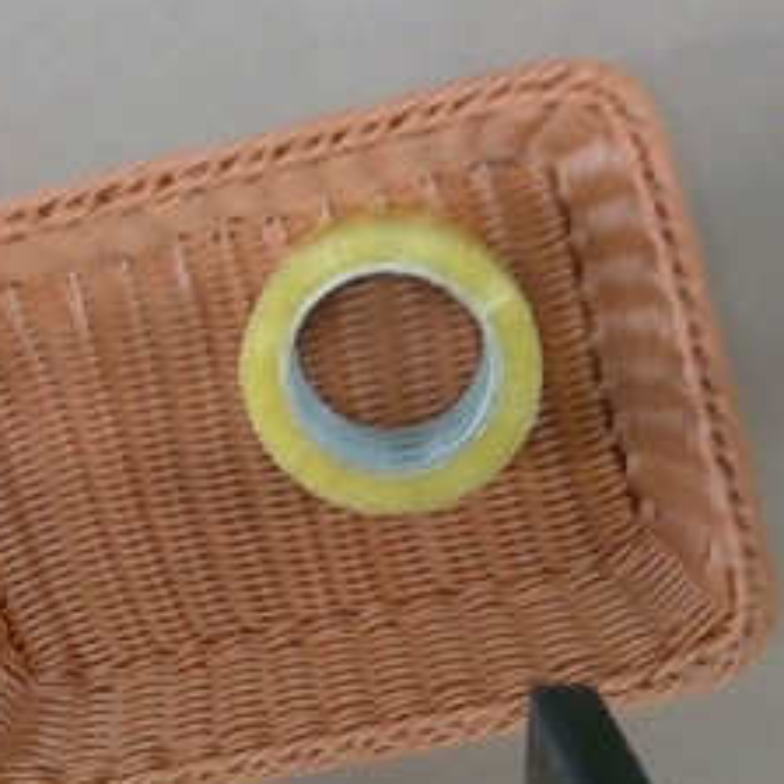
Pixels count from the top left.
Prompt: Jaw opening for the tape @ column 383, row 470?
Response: Approximately 11.0 centimeters

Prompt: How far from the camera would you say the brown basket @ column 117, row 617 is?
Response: Approximately 58.6 centimeters

